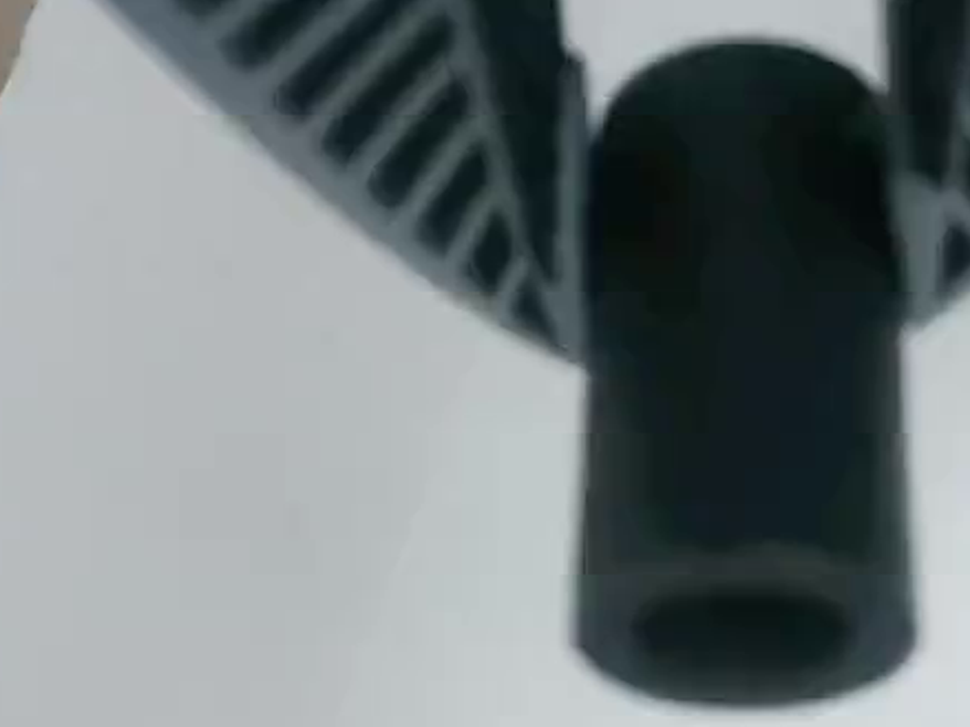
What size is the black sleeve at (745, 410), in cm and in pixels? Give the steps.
True size: about 7.7 cm
Edges: (745, 43), (745, 706)
Size in the image = 706 - 43 = 663 px
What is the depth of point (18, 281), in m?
0.336
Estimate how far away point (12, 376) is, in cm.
32.8
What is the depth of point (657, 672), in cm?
11.6
